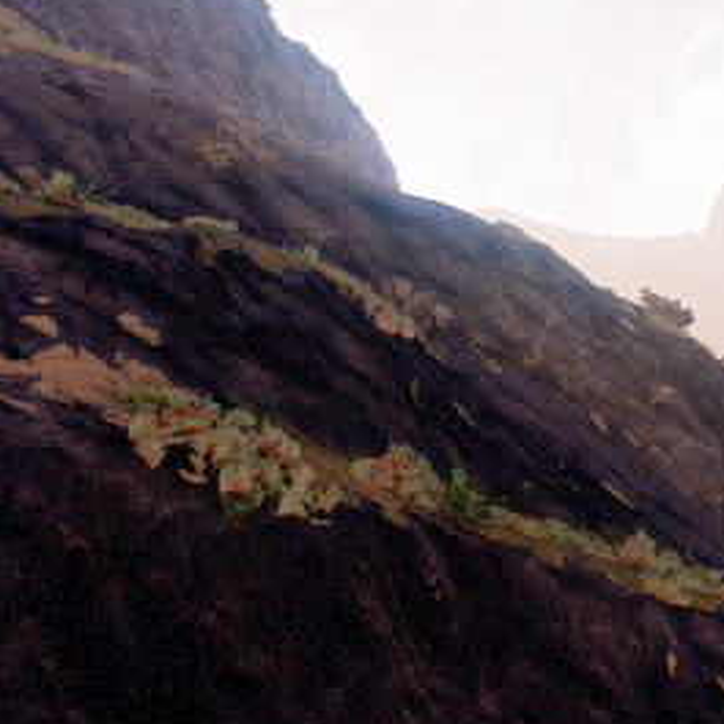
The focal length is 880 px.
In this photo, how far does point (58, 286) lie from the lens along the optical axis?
30.4 feet

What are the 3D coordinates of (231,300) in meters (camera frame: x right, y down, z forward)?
(-1.47, -0.70, 10.40)

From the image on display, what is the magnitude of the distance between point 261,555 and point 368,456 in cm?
298

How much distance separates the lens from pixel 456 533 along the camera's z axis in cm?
758

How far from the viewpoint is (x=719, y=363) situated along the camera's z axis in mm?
20249

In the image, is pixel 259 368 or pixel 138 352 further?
pixel 259 368

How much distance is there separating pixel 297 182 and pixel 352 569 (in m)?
10.1

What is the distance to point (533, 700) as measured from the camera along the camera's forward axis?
6786mm

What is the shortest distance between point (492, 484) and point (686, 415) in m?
7.29

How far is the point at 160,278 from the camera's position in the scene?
10182 millimetres

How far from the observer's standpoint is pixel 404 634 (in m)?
6.76

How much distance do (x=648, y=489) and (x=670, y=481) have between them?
1.07 metres

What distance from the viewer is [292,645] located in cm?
616

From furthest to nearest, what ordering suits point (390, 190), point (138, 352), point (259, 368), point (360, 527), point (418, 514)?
point (390, 190) > point (259, 368) > point (138, 352) > point (418, 514) > point (360, 527)

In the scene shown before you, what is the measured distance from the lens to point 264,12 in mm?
41997

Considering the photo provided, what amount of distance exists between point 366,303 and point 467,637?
19.8 feet

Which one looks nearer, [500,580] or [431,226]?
[500,580]

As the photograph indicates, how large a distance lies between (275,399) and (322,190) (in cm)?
741

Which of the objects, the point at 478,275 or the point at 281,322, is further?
the point at 478,275

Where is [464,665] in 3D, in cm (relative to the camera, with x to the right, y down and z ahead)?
(83, 239, 679)

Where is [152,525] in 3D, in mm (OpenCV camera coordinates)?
(-1391, 1113, 6059)

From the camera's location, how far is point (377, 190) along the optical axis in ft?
54.7

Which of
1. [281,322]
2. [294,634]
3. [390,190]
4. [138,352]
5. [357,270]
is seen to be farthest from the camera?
[390,190]
